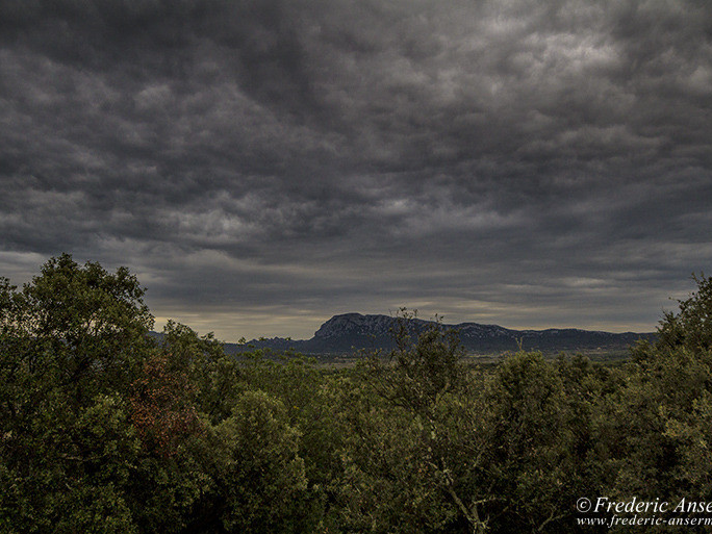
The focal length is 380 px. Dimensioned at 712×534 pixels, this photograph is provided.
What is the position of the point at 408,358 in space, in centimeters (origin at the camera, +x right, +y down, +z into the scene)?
(375, 652, 2681)

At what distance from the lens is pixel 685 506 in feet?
56.2

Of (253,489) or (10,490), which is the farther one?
(253,489)

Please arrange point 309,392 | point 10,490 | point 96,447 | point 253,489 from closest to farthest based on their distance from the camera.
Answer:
1. point 10,490
2. point 96,447
3. point 253,489
4. point 309,392

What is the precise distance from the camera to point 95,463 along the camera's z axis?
25.1 metres

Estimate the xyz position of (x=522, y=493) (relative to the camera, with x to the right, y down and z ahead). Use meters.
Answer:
(9.42, 12.87, 21.29)

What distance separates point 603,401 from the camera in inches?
992

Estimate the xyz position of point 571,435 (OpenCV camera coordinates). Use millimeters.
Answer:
(14686, 11491, 25453)

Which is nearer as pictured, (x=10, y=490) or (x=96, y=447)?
(x=10, y=490)

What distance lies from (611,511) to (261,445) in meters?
26.7

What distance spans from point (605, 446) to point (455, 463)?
9401mm

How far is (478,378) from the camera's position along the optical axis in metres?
25.0

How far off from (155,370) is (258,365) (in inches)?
921

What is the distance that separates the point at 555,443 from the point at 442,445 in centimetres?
668

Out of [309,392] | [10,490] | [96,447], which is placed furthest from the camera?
[309,392]

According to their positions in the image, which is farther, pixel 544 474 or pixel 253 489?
pixel 253 489

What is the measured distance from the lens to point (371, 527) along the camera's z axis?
21.1 m

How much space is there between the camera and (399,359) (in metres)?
27.0

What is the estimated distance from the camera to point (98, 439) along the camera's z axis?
23849mm

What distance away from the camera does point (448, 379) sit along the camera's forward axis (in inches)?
1001

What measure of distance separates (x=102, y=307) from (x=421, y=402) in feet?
75.6

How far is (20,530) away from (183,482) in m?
10.1

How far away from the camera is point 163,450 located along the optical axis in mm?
28659
